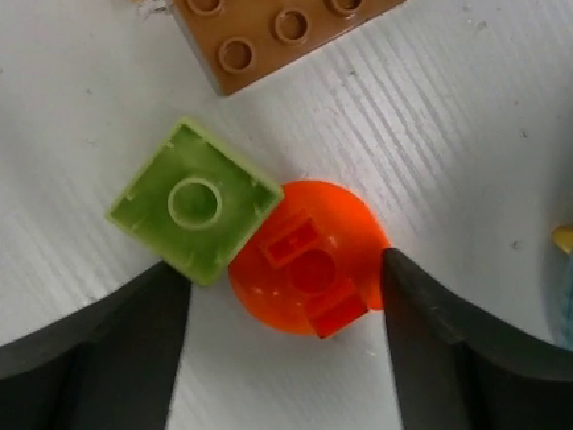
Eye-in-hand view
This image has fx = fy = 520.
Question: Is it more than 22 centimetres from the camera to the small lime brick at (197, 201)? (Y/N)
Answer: N

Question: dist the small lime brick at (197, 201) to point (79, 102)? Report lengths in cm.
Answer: 4.5 centimetres

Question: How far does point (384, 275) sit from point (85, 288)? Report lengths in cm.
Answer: 8.6 centimetres

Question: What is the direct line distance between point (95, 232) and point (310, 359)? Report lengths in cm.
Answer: 7.5 centimetres

